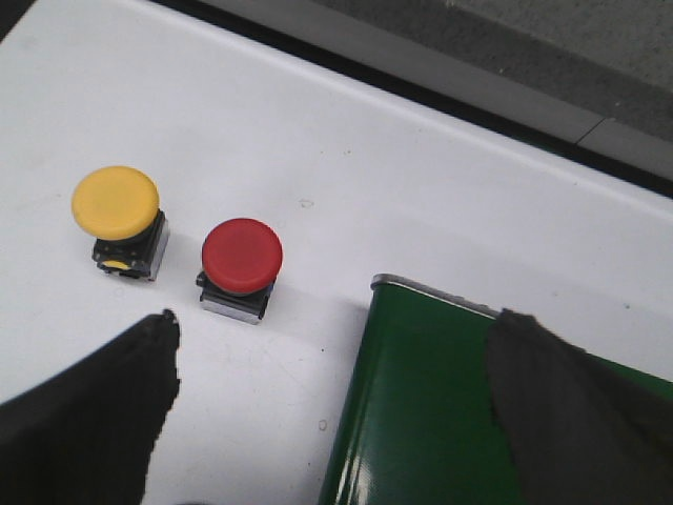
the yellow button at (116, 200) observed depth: 10 inches
